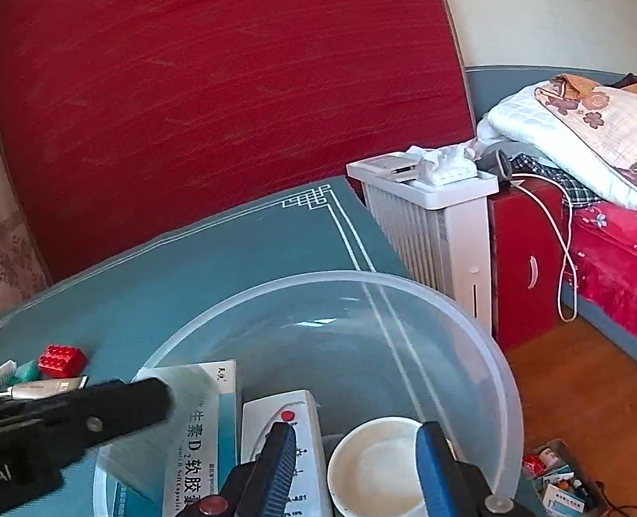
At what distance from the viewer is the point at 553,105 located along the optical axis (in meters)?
1.145

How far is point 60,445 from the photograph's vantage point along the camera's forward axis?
0.075 m

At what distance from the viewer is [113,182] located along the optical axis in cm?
113.5

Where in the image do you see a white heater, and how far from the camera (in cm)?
[435,223], 86.4 cm

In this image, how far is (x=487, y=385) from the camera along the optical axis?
15.5cm

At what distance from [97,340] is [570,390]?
45.02 inches

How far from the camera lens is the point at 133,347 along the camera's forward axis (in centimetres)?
33.3

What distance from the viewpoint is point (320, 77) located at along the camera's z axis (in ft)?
4.027

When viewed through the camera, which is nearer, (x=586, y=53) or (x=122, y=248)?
(x=122, y=248)

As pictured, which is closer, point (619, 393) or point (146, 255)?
point (146, 255)

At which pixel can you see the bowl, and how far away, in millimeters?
(485, 347), 166 millimeters

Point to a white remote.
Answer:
[293,500]

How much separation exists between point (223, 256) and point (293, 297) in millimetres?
216

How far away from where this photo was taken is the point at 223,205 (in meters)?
1.257

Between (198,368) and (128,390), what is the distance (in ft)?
0.326

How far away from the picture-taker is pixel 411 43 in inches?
50.17

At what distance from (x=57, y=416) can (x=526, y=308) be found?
3.915 feet

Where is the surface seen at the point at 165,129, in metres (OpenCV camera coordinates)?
(-0.499, -0.443, 1.140)

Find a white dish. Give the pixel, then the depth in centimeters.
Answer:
(383,483), 13.6 centimeters

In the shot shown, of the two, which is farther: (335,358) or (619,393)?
(619,393)

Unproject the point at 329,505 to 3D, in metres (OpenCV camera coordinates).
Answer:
(0.003, 0.101, 0.134)
